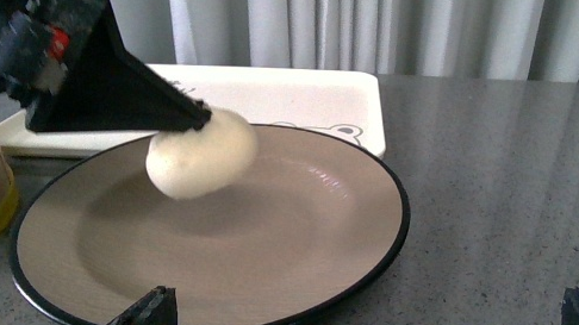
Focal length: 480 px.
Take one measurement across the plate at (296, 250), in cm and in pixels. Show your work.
True size ≈ 20.6 cm
Edge pixels: (10, 261), (409, 215)
Apparent size = √((409 - 10)² + (261 - 215)²) = 402 px
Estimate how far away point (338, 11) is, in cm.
64.8
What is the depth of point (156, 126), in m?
0.238
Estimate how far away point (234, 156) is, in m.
0.268
